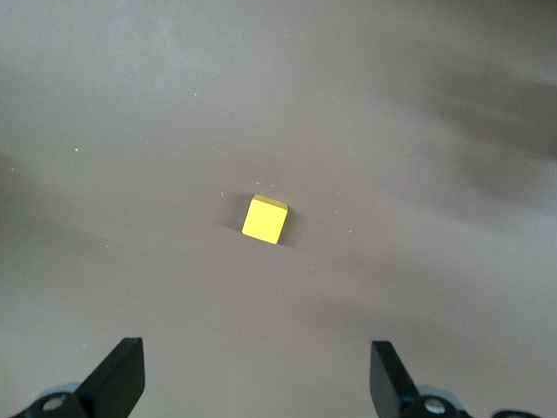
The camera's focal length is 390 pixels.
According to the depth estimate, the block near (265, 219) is 51.4 centimetres from the camera.
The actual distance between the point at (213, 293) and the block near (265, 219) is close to 16.0 centimetres.
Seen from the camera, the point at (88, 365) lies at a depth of 62.3 centimetres.
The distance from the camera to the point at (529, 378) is 58.6 centimetres.
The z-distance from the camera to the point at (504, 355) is 58.1 centimetres.
